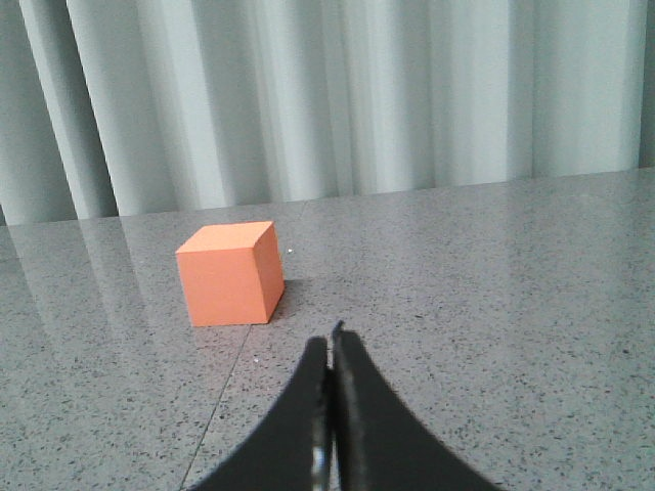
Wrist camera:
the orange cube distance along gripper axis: 23.8 cm
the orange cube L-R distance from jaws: Left 7.3 cm
